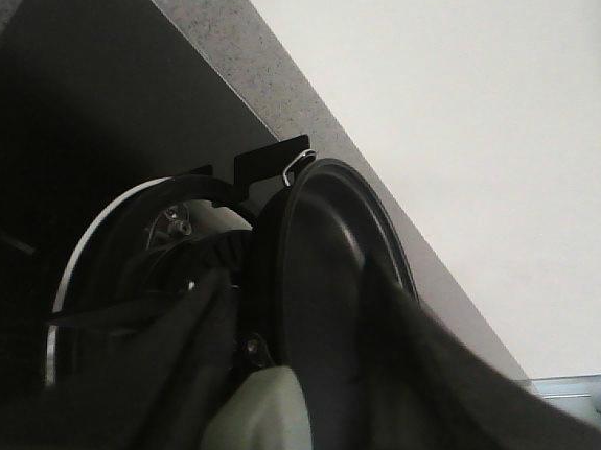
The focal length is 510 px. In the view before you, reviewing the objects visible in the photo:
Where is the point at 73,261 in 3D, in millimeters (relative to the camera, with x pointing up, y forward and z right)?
(-14, 210, -91)

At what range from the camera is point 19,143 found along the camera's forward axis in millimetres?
207

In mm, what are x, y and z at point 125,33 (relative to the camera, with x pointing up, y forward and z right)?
(103, 274, -94)

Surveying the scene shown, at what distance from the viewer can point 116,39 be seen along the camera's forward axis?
0.267m

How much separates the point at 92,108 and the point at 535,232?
566mm

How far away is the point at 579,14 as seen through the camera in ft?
1.237

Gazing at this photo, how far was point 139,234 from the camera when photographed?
9.06 inches

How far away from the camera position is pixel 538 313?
2.810 ft

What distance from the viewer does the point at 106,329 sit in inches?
7.63

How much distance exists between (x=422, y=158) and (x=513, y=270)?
0.296 m

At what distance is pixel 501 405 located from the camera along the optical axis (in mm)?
71

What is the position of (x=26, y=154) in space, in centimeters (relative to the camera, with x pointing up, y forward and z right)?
(2.9, 20.9, -11.0)

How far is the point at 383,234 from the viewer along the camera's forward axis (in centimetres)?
30.4

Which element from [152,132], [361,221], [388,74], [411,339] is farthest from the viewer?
[388,74]

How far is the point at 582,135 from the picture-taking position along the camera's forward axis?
0.486 m

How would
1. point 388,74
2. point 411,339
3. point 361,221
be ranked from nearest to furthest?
point 411,339 < point 361,221 < point 388,74

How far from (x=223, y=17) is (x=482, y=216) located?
16.06 inches

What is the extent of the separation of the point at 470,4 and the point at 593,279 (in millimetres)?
515

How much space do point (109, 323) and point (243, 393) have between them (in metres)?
0.090

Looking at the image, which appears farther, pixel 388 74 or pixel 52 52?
pixel 388 74

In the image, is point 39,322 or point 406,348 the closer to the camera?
point 406,348

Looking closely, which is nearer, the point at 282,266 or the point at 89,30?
the point at 282,266

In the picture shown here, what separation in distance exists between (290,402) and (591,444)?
0.064 metres
